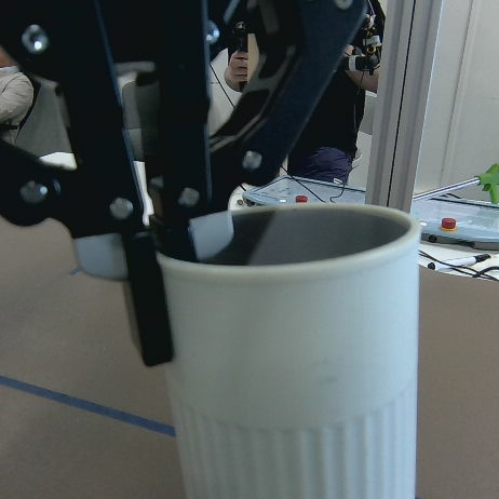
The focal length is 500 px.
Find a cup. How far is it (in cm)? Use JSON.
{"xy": [292, 373], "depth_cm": 13.9}
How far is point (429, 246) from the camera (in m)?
1.02
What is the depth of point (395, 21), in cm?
57.4
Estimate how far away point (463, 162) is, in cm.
242.3
